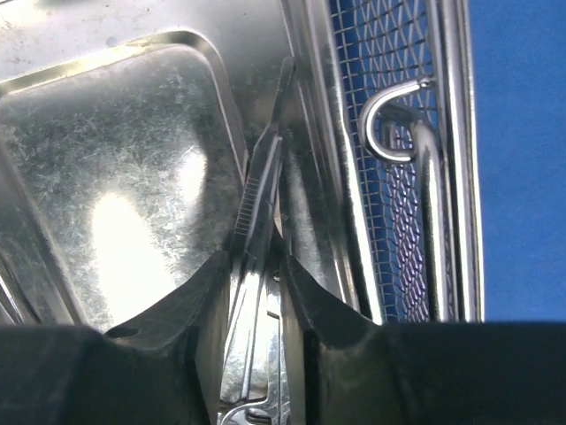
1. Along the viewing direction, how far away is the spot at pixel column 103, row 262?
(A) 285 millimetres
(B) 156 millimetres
(B)
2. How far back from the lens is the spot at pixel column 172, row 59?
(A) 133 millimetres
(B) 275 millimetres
(A)
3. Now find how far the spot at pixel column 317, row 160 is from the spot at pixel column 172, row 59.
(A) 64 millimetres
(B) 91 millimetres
(A)
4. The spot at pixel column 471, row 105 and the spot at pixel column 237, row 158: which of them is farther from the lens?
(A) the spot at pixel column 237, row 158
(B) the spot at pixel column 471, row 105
(A)
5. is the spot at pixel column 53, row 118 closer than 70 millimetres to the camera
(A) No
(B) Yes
(A)
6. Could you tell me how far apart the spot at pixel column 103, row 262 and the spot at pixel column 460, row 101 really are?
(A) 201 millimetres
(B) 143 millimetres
(B)
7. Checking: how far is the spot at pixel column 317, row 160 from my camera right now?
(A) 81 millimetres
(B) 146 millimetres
(B)
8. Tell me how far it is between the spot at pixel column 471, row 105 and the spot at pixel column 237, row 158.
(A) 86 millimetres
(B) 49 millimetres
(A)
